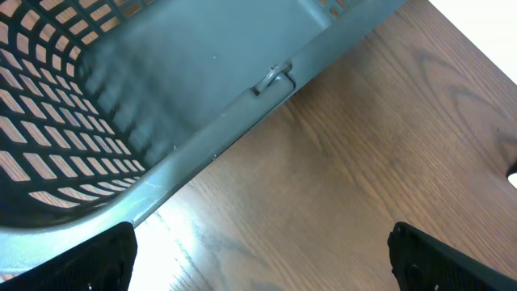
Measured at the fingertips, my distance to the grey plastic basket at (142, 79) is 36.7 centimeters.
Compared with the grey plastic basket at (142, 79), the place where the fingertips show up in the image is lower.
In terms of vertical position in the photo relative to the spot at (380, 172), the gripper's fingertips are further down.
